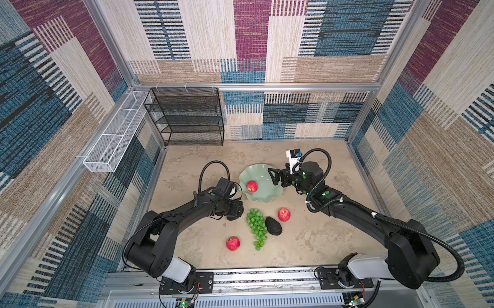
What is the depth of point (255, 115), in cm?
113.2
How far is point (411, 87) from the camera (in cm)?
78.8
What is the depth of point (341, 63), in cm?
90.1
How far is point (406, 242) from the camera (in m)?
0.422
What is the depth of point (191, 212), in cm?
54.1
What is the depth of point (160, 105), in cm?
102.4
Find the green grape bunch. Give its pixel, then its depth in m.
(255, 220), 0.868 m
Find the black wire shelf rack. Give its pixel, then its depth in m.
(183, 116), 1.125 m
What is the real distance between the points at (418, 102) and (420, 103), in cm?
1.2
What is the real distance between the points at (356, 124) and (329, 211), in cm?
78.2
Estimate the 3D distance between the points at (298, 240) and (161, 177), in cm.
77.3
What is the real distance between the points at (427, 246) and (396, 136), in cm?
59.4
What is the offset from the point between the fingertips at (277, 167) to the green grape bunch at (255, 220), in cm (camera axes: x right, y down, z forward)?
-9.0, 23.9, 3.8
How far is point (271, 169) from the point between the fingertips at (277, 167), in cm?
6.1
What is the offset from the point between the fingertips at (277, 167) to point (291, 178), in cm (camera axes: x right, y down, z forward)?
4.0, 3.8, -10.0
